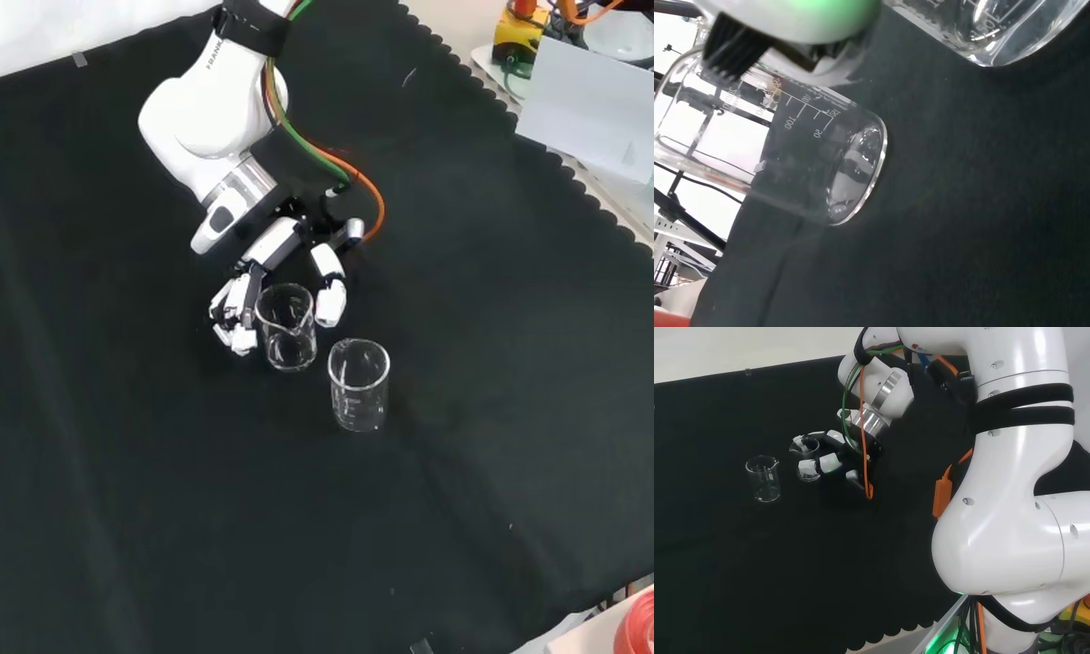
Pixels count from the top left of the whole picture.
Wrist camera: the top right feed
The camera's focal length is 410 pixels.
How far back from the lens is the point at (x=870, y=213)? Measure in cm. Leave out the unit.
=> 18.8
What is the true 3D distance from the point at (x=870, y=213) to the point at (x=785, y=148)? Measure in cm. Leave out the unit.
=> 4.8
What's the distance from my viewpoint to the point at (x=1067, y=296)? Measure in cm. Leave out the unit.
=> 9.1
Camera distance of the point at (x=886, y=85)? Measure in cm. Leave out the unit.
=> 23.9
